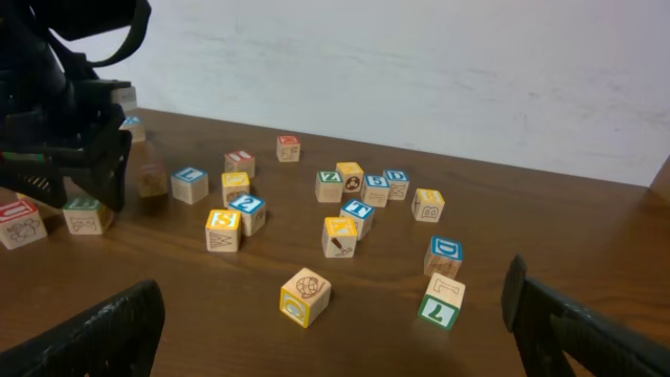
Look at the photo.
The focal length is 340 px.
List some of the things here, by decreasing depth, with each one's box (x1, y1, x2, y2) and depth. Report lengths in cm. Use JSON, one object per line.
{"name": "yellow wooden alphabet block", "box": [276, 136, 300, 162], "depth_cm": 50.6}
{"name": "yellow wooden alphabet block", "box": [336, 162, 364, 193], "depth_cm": 45.2}
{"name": "yellow wooden alphabet block", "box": [225, 151, 255, 178], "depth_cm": 43.9}
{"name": "yellow wooden alphabet block", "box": [361, 175, 390, 207], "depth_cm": 43.2}
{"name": "yellow wooden alphabet block", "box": [315, 171, 343, 203], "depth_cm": 42.8}
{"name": "yellow wooden alphabet block", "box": [411, 188, 445, 222], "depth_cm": 41.9}
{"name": "yellow wooden alphabet block", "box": [222, 172, 250, 207], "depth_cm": 38.9}
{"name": "yellow wooden alphabet block", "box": [171, 168, 208, 204], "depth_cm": 38.2}
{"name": "yellow wooden alphabet block", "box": [229, 195, 266, 237], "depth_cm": 35.2}
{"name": "yellow wooden alphabet block", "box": [322, 217, 358, 258], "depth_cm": 33.8}
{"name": "yellow wooden alphabet block", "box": [205, 209, 241, 252], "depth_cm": 32.2}
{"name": "yellow wooden alphabet block", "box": [419, 272, 466, 330], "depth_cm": 28.6}
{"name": "yellow wooden alphabet block", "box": [280, 268, 332, 328], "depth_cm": 26.6}

